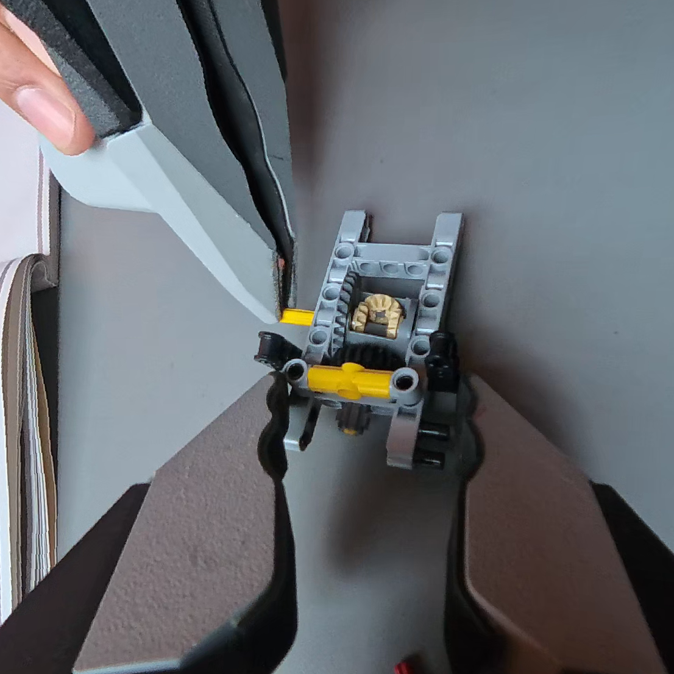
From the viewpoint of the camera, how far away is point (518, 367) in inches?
5.84

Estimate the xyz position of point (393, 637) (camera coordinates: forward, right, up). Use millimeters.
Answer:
(124, 16, -86)

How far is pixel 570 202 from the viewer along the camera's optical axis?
167mm

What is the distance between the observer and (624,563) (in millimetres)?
68

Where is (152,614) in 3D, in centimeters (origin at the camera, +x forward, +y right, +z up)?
(6.5, -2.6, -4.0)

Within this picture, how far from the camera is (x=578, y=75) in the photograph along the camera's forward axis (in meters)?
0.188

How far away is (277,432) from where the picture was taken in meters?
0.108

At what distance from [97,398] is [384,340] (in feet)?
0.375

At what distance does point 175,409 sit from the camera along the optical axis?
0.585 feet

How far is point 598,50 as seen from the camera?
0.623 feet

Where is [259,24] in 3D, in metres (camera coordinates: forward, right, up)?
(0.154, -0.020, 0.081)

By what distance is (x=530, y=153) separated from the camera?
18.0cm

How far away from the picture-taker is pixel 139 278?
0.686 ft
